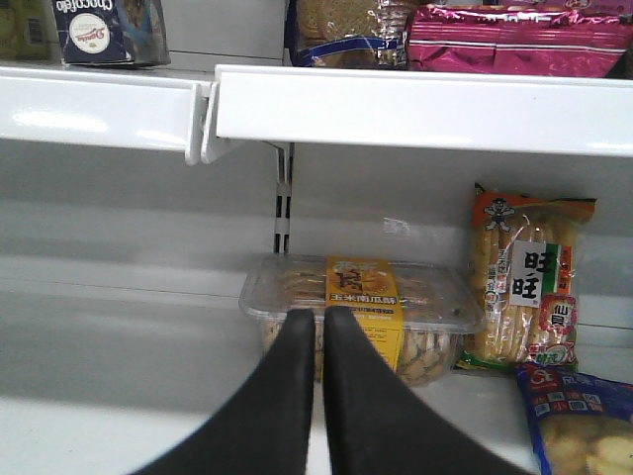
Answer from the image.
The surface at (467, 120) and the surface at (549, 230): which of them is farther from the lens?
the surface at (549, 230)
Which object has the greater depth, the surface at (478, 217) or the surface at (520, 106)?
the surface at (478, 217)
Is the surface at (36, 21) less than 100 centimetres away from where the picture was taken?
yes
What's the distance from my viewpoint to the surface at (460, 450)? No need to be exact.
6 centimetres
